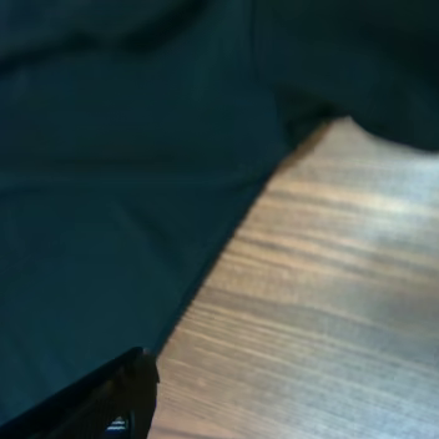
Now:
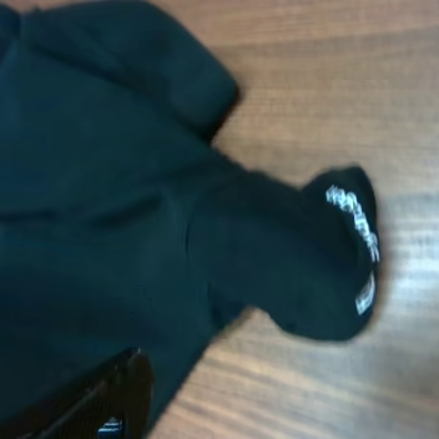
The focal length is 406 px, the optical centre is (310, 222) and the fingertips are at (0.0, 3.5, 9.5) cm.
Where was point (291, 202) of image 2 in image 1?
out of view
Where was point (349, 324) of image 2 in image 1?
out of view
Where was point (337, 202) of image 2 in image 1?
out of view
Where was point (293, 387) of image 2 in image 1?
[379, 211]
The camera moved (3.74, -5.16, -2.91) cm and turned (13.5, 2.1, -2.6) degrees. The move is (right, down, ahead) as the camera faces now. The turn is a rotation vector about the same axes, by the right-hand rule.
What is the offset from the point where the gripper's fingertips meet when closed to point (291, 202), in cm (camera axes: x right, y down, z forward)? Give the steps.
In image 1: out of view, so can't triangulate
Depth by eye ~ 22.0 cm
Right of the camera = (x - centre x) * depth / focal length = (291 - 310) * 22.0 / 406 = -1.0 cm
Down from the camera = (y - centre y) * depth / focal length = (202 - 222) * 22.0 / 406 = -1.1 cm
Offset = (right, down, depth) - fingertips = (-1.0, -1.1, 22.0) - (0.0, 3.5, 9.5) = (-1.0, -4.6, 12.5) cm
Is that point where the fingertips would close? no
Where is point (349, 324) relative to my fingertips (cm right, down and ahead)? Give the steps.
In image 1: out of view, so can't triangulate
Depth by eye ~ 21.7 cm
Right of the camera = (x - centre x) * depth / focal length = (349 - 310) * 21.7 / 406 = 2.1 cm
Down from the camera = (y - centre y) * depth / focal length = (324 - 222) * 21.7 / 406 = 5.5 cm
Offset = (right, down, depth) - fingertips = (2.1, 5.5, 21.7) - (0.0, 3.5, 9.5) = (2.1, 2.0, 12.2) cm
Is that point where the fingertips would close? no
